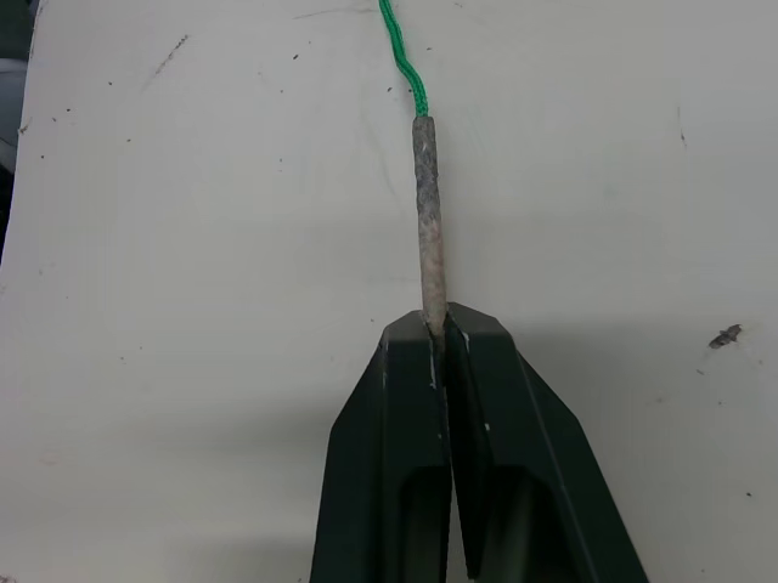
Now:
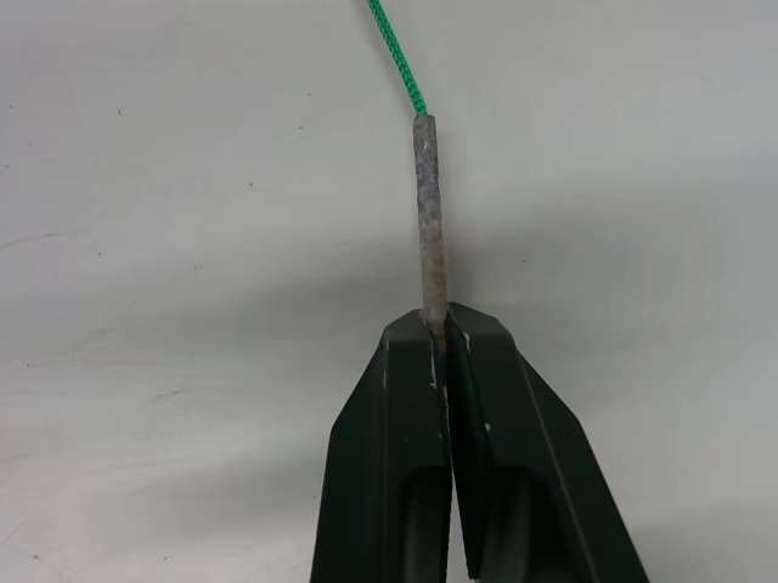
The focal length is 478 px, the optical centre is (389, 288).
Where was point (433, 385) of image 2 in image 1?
on the gripper
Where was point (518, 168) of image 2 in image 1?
out of view
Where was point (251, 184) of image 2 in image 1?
out of view
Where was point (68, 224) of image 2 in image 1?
out of view
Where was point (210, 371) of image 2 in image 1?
out of view
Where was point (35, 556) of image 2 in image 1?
out of view
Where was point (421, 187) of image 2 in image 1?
moved
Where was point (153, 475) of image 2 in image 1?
out of view
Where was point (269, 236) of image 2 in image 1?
out of view
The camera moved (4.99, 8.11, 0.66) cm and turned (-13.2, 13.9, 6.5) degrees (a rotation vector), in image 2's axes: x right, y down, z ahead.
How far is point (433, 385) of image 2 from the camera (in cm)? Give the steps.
Same point in image 1: it moves with the camera, so can't triangulate
Depth ≈ 6.8 cm
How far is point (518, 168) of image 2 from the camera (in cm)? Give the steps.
Same point in image 1: out of view, so can't triangulate
Depth ≈ 10.5 cm
